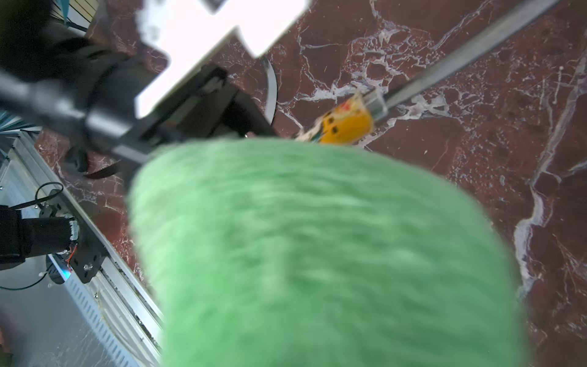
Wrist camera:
* **the labelled handle at pixel (345,124) camera range:** 109 mm
* **pixel (93,207) depth:** 405 mm
* **closer to viewer pixel (472,118) vs pixel (230,32):** pixel (230,32)
* **farther of pixel (93,50) and pixel (326,22):** pixel (326,22)
* **measured depth of pixel (243,87):** 322 mm
* **pixel (430,149) depth value:** 240 mm
